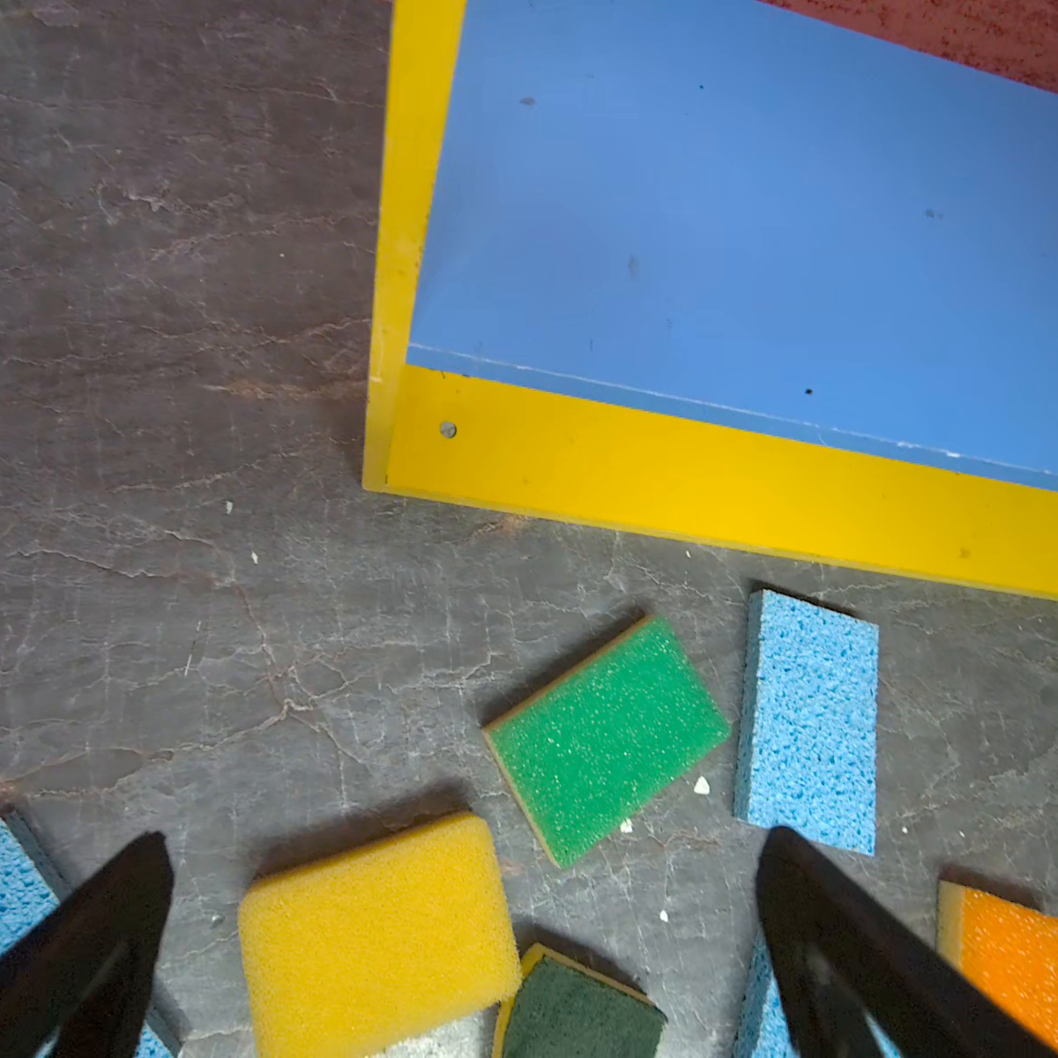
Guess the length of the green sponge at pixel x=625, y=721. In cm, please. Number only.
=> 11.4
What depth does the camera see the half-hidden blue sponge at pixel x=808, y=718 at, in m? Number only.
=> 0.330
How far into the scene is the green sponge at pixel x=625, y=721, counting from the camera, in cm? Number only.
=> 30.5
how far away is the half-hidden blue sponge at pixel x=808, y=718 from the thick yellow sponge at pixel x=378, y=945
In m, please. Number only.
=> 0.249
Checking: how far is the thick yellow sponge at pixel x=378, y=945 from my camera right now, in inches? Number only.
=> 10.0
